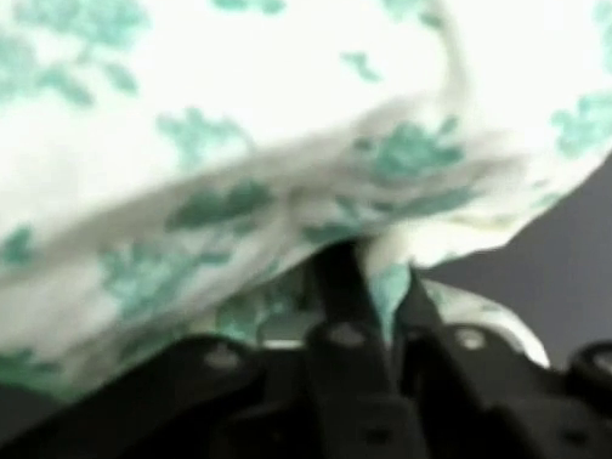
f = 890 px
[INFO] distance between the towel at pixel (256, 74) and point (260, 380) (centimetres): 4.1
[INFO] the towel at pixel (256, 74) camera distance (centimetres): 10.8
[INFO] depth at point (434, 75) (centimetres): 11.5
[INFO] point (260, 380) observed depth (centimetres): 12.1
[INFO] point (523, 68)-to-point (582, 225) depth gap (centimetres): 21.2
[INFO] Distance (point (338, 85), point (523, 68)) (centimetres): 2.5
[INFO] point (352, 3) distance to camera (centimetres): 11.2
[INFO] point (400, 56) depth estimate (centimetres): 11.3
